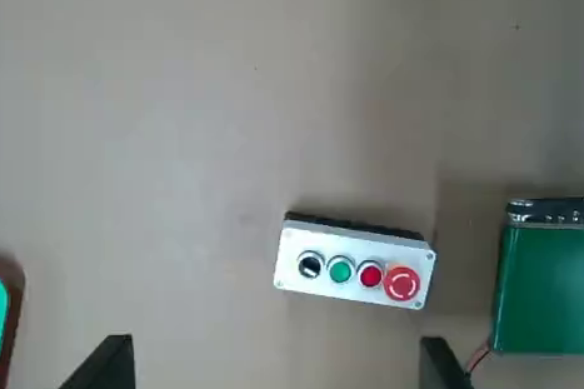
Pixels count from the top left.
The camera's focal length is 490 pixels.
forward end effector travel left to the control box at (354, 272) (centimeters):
36.1
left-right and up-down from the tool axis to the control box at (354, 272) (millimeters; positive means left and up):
(-54, -87)
